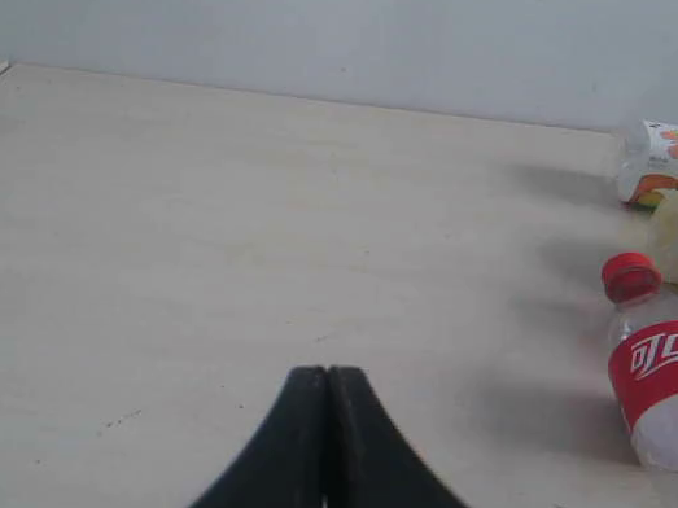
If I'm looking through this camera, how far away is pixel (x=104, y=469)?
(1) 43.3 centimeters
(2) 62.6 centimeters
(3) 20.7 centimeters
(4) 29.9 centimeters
(4)
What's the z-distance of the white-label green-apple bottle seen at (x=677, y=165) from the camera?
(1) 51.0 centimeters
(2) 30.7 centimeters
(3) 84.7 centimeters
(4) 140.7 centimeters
(1)
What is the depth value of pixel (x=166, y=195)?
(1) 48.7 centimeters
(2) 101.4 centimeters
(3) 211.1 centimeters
(1)
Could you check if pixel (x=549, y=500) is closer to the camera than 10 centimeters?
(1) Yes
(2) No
(2)
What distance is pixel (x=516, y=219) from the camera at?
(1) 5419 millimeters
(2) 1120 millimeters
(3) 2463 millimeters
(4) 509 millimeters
(4)
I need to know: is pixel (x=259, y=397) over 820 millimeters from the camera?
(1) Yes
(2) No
(2)
